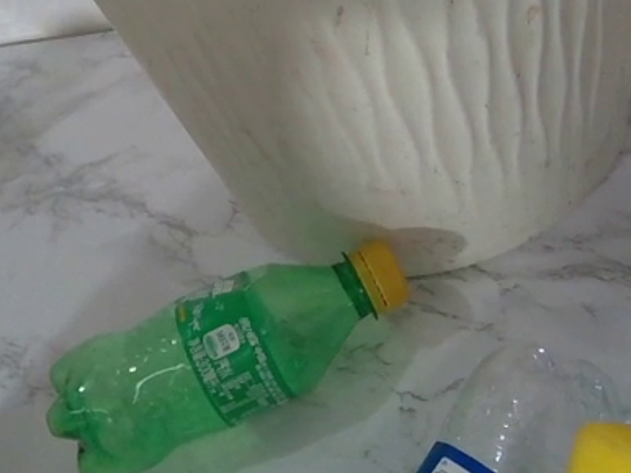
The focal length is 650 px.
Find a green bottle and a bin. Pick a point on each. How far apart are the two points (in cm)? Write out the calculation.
Green bottle: at (218, 367), depth ≈ 25.3 cm
Bin: at (380, 23), depth ≈ 19.7 cm
Gap in the image plane ≈ 13.0 cm
Depth gap = 25.3 - 19.7 = 5.6 cm
Total distance = sqrt(gap in the image plane^2 + depth gap^2) = sqrt(13.0^2 + 5.6^2) = 14.2 cm
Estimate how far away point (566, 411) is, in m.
0.191
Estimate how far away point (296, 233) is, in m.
0.310
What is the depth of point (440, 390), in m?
0.267
